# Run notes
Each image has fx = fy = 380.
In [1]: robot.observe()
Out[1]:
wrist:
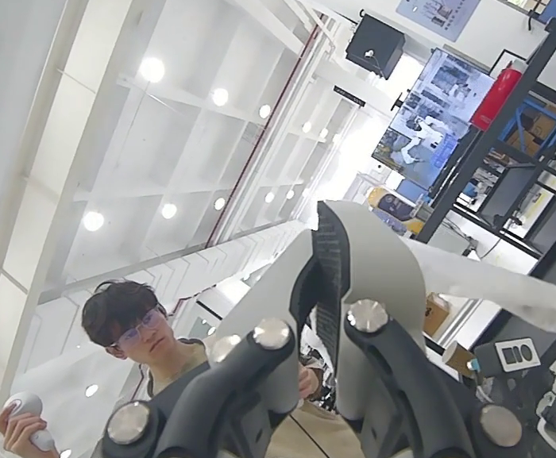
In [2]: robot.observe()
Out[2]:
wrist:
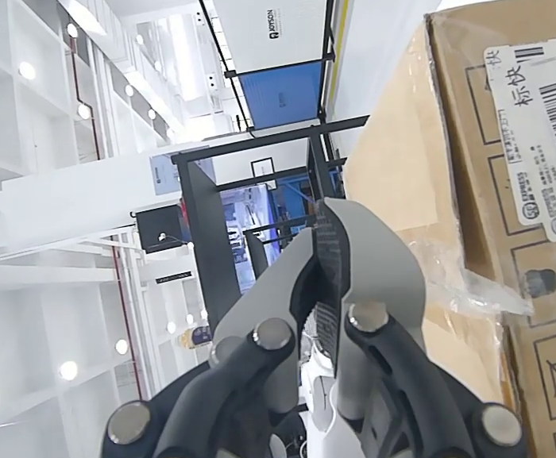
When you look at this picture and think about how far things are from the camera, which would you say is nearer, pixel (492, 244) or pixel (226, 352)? pixel (226, 352)
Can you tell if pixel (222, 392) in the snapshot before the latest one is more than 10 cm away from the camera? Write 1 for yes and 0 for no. 0
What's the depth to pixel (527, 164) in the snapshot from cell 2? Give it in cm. 14.1 cm
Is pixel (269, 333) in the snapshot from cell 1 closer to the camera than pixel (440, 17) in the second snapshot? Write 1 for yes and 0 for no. 1
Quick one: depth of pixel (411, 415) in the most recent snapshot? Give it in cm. 6.6 cm
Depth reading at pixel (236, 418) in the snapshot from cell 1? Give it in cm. 7.5 cm
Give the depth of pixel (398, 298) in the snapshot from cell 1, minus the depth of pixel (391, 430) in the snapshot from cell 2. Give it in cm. 2.2 cm
